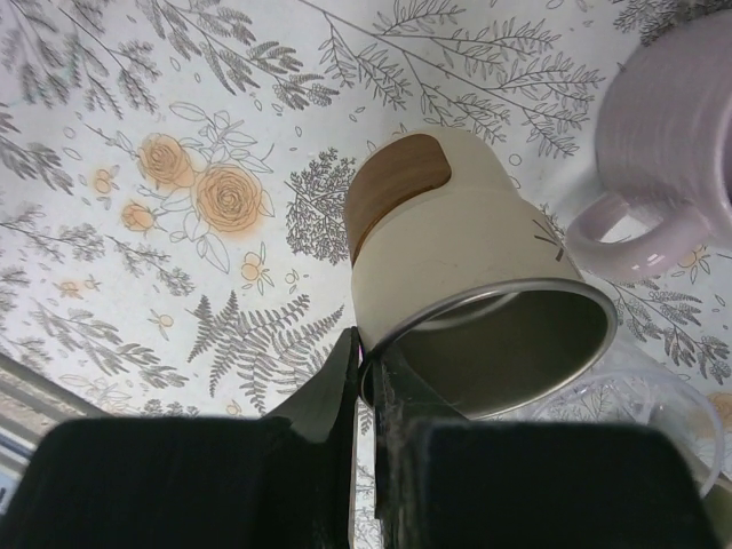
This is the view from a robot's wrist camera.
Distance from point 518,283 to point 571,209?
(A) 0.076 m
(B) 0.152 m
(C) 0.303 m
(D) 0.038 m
(B)
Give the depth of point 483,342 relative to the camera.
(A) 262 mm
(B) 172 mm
(B)
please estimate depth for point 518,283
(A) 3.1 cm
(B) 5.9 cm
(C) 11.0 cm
(C)
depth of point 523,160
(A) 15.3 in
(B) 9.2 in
(B)
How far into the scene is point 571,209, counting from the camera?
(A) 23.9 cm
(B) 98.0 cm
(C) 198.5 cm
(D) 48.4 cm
(A)
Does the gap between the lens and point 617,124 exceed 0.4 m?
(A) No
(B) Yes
(A)
